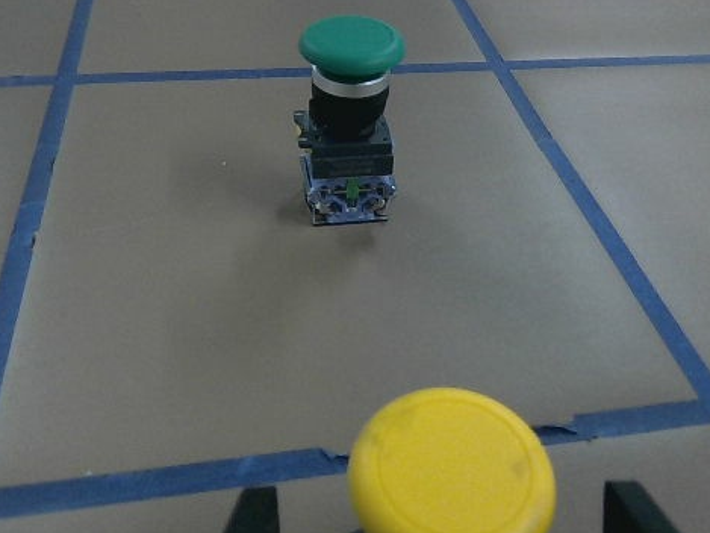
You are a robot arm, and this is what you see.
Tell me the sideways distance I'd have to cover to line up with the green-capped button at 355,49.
23 millimeters to the left
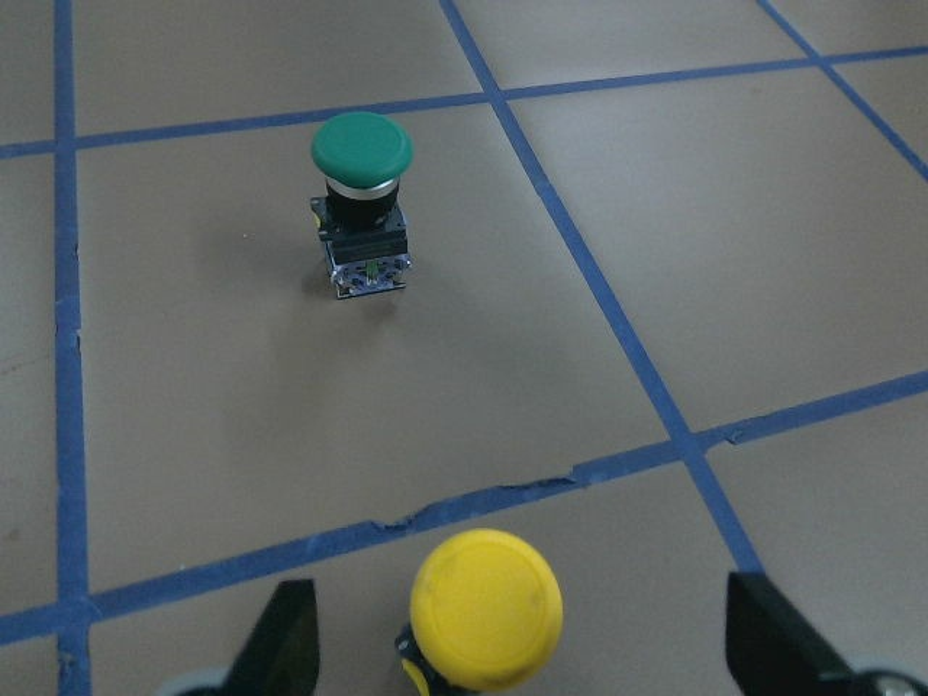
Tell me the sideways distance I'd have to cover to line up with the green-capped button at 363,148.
52 millimeters to the left
